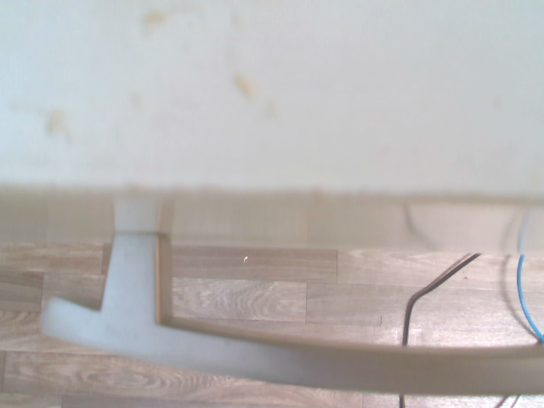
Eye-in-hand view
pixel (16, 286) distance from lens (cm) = 88.2
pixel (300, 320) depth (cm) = 86.2
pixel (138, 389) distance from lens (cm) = 85.9
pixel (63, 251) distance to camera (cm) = 88.4
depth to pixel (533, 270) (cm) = 86.0
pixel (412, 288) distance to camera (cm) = 86.2
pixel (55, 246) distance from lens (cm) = 88.5
